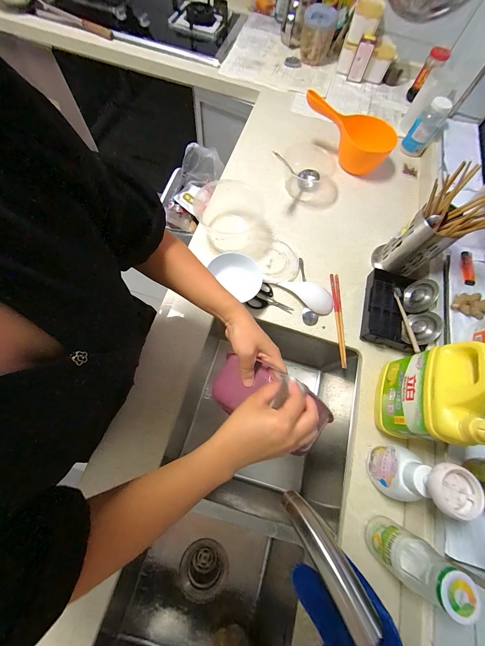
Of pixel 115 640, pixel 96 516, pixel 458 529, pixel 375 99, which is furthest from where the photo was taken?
pixel 375 99

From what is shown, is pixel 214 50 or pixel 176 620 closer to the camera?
pixel 176 620

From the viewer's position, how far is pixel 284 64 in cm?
95.1

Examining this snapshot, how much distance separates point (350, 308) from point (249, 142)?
643mm

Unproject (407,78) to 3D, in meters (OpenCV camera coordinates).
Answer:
(0.660, -0.981, 0.979)

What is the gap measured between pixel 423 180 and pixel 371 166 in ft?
0.628

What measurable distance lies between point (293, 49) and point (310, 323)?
118.4 cm

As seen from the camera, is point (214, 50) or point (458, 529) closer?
point (458, 529)

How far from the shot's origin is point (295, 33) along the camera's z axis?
3.085 feet

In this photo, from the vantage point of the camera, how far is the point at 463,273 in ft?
1.853

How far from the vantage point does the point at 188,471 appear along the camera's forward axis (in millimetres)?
274

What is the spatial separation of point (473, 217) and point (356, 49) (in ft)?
2.926

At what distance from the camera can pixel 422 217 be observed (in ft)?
1.697

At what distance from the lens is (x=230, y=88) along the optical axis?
916 mm

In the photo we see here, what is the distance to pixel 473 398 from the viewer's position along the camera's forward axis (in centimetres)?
33.6

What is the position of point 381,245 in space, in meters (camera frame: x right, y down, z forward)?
(0.378, -0.210, 0.668)

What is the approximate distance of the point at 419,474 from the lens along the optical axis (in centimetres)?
38.7

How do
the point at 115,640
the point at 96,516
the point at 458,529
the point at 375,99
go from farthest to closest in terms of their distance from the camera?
the point at 375,99 → the point at 115,640 → the point at 458,529 → the point at 96,516

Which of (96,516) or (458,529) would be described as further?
(458,529)

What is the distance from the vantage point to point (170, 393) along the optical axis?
522 mm

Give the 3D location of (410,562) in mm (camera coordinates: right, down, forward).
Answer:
(243, 348, 361)

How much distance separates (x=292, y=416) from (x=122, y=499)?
7.97 inches

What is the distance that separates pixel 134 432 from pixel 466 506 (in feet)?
1.740
